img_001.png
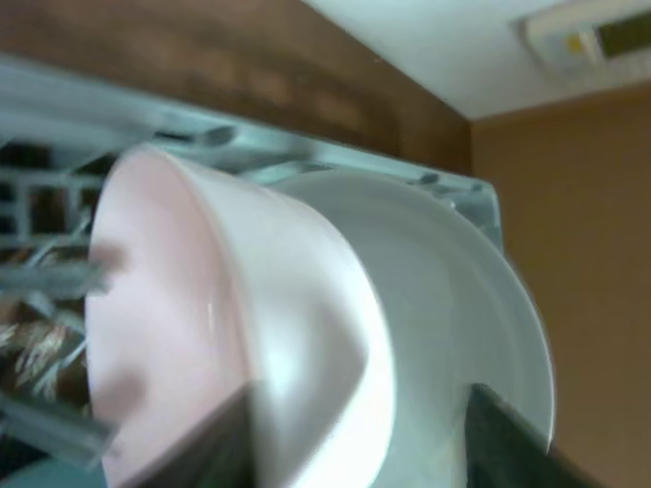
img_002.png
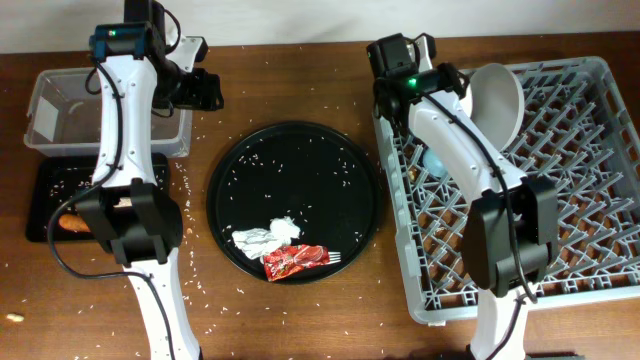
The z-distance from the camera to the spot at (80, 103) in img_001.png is 14 centimeters.
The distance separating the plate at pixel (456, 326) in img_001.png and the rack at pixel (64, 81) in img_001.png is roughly 16 centimeters.
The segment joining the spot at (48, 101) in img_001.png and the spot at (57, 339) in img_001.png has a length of 12 centimeters.
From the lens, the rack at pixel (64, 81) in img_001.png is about 13 centimeters away.
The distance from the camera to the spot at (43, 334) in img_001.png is 21 centimeters.
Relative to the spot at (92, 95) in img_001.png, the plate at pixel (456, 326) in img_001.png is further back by 4 centimeters.
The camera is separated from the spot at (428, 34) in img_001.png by 43 centimeters.
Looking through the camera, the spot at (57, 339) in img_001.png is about 21 centimeters away.
